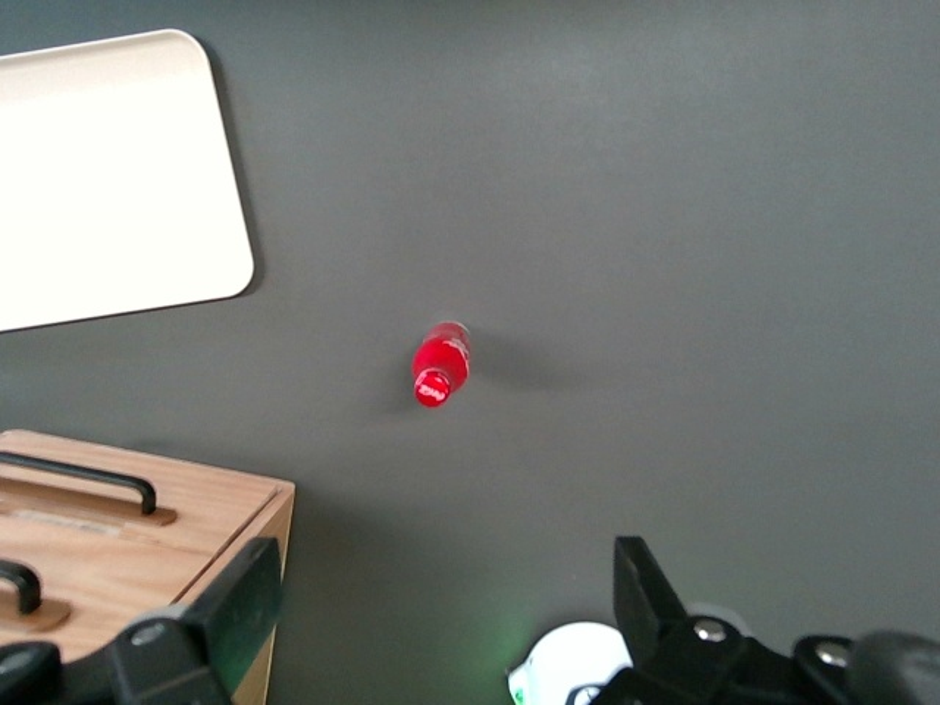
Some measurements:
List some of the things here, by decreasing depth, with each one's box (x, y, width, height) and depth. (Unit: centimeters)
- white tray: [0, 29, 253, 301], 59.1 cm
- red bottle: [411, 322, 59, 86], 49.1 cm
- wooden drawer box: [0, 430, 294, 275], 44.7 cm

